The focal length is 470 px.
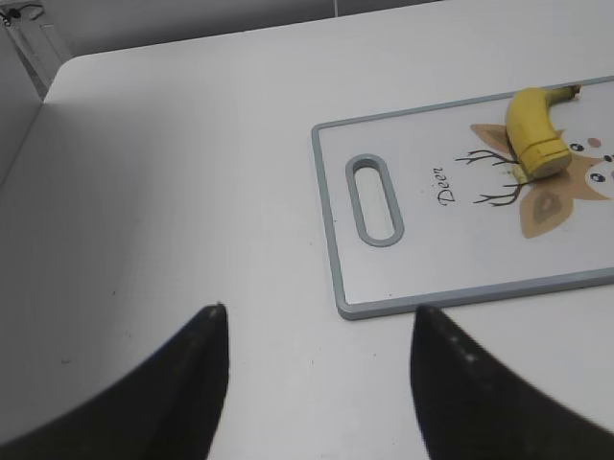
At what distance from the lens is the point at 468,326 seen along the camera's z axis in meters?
0.349

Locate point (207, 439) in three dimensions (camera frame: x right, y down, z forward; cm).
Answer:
(-2.2, 4.9, 10.3)

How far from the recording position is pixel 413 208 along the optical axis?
414 mm

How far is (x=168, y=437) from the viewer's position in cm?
7.8

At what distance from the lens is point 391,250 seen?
38.9cm

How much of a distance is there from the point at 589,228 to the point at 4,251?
50.5 centimetres

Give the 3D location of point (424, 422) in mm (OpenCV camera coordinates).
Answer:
(26, 47, 107)

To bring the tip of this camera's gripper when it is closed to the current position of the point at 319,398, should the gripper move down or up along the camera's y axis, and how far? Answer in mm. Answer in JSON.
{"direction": "down", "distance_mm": 94}

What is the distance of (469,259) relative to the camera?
0.377 metres

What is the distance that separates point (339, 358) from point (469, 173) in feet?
0.684

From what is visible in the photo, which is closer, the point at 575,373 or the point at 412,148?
the point at 575,373

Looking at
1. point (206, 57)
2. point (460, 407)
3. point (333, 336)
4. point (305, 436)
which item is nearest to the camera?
point (460, 407)

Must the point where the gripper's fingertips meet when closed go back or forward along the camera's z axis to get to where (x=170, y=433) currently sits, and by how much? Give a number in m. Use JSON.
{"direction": "back", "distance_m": 0.042}

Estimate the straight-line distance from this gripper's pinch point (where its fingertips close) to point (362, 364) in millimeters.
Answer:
233

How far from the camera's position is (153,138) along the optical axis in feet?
1.679

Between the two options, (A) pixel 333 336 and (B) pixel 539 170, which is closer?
(A) pixel 333 336

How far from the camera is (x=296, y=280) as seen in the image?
386mm

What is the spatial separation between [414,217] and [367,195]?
48mm

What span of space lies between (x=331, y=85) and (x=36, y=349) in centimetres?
38.7

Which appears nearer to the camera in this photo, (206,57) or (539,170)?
(539,170)

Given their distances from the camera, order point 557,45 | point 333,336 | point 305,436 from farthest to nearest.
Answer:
1. point 557,45
2. point 333,336
3. point 305,436

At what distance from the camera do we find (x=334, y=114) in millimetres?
511

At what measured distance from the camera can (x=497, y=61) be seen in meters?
0.538

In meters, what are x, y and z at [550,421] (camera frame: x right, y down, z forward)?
(0.035, 0.031, 0.070)

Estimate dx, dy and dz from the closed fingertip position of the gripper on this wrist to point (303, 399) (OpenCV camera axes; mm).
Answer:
(-7, 94, 206)

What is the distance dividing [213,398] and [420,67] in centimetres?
51.1

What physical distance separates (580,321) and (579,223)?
8.6 centimetres
